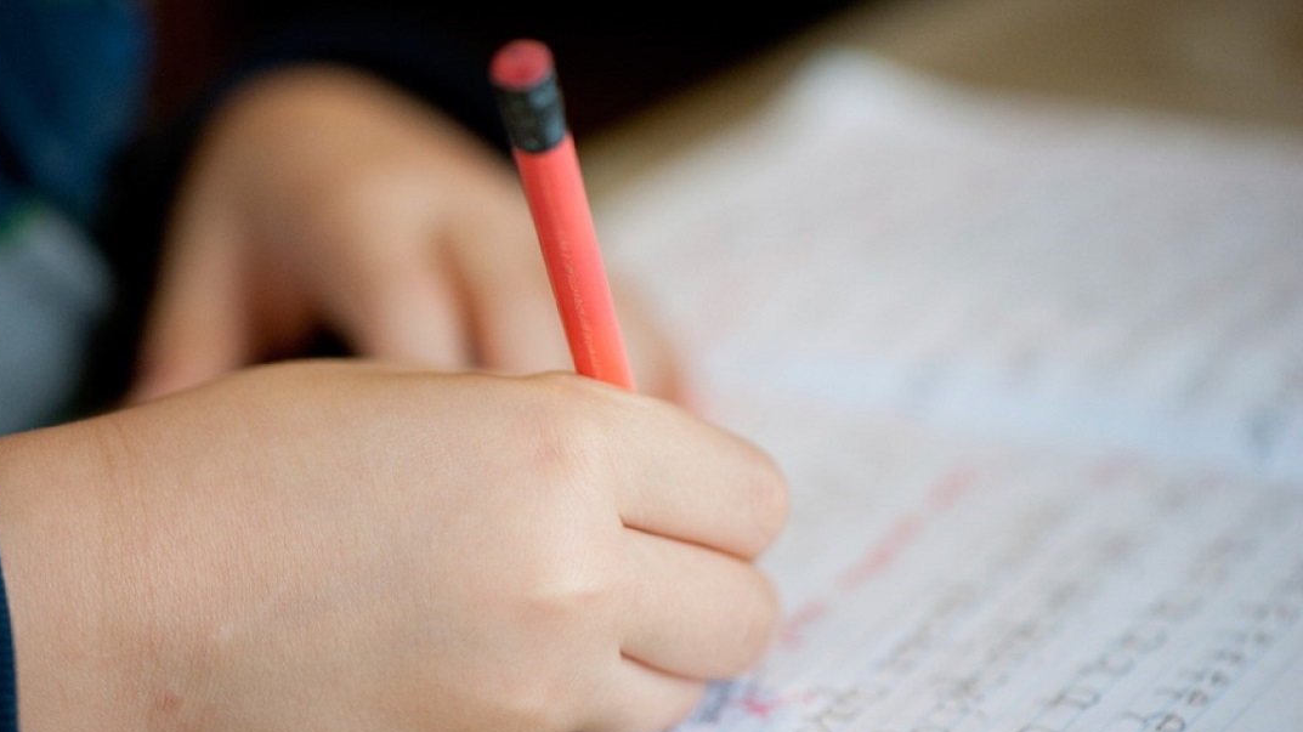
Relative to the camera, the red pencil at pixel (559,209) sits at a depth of 17.4 cm.
